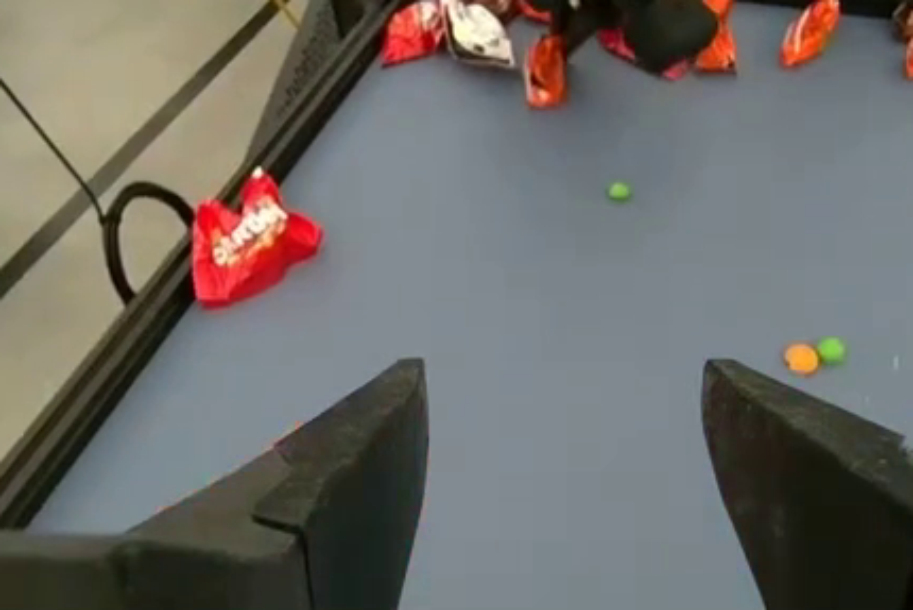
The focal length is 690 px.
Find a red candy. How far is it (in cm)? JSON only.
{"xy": [251, 243], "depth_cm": 39.5}
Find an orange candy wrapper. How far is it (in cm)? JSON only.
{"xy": [812, 28], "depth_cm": 52.5}
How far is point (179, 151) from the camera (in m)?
1.855
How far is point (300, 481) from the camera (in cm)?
6.7
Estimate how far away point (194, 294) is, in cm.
40.2
